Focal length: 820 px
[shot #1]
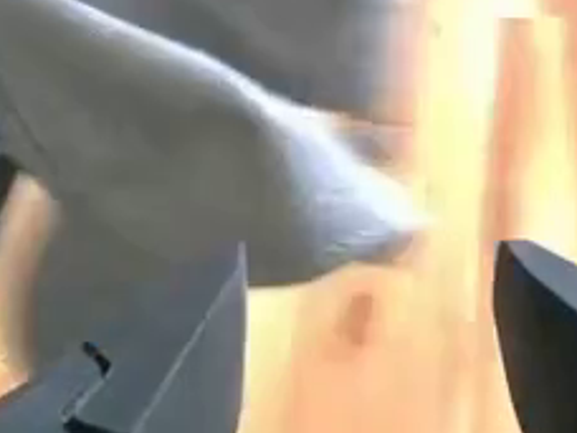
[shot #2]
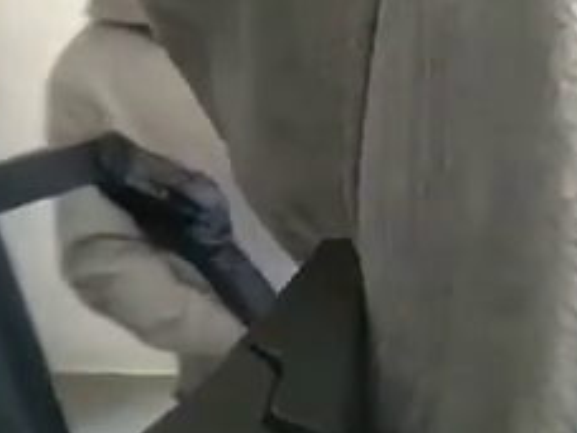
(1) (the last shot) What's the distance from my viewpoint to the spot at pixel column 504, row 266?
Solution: Depth: 0.071 m.
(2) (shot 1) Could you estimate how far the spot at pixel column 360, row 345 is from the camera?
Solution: Close to 0.454 m.
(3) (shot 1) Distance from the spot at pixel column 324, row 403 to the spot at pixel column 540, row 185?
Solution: 0.175 m
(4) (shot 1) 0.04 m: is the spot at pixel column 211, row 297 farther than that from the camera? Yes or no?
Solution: Yes
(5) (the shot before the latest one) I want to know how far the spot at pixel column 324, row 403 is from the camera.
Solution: It's roughly 0.442 m from the lens.
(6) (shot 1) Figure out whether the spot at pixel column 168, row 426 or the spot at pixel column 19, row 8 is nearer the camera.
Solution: The spot at pixel column 168, row 426.
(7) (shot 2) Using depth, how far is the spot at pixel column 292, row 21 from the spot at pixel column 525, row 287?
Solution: It's about 0.066 m.
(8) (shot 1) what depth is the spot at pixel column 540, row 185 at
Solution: That's 0.476 m.
